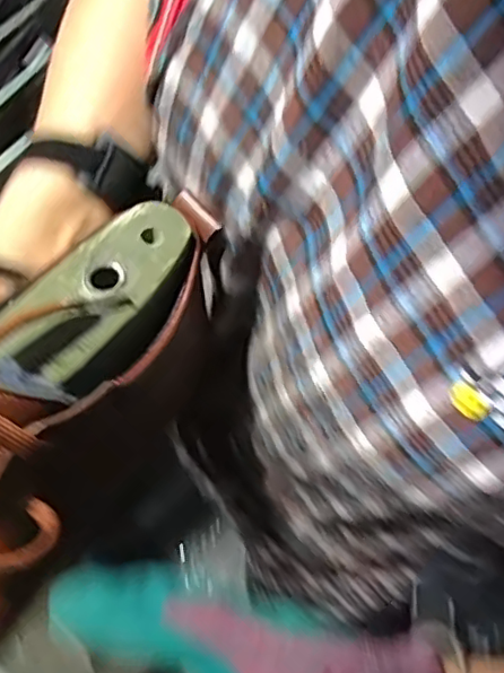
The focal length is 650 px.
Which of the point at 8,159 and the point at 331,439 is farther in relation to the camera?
the point at 8,159

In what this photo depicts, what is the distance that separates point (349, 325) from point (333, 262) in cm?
2.4

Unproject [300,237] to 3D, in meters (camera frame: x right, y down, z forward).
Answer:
(0.018, -0.037, 0.266)

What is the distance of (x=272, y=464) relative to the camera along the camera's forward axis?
35.1 cm

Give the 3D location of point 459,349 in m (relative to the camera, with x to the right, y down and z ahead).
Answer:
(0.065, 0.006, 0.214)

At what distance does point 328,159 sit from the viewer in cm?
24.4

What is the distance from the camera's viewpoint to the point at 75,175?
1.205 ft

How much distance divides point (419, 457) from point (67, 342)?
13.5 cm

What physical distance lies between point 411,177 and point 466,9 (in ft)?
0.145

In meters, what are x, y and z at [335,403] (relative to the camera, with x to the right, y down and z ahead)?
(0.032, 0.028, 0.258)

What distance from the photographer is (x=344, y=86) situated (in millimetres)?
229

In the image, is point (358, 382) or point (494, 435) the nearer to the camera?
point (494, 435)

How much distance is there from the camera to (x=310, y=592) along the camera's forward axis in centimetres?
47.5

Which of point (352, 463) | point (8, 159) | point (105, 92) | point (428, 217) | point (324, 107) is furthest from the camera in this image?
point (8, 159)

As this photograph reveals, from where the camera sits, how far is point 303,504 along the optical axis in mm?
357

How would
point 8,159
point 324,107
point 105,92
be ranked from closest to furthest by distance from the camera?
1. point 324,107
2. point 105,92
3. point 8,159

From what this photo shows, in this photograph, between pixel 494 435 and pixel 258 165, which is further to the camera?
pixel 258 165

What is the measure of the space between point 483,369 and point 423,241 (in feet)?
0.145

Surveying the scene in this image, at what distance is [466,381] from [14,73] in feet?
2.734

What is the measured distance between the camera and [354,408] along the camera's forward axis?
250mm

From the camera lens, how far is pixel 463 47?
19.2cm

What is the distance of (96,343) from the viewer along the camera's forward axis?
24.0 cm

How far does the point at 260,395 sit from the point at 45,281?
12.1 cm
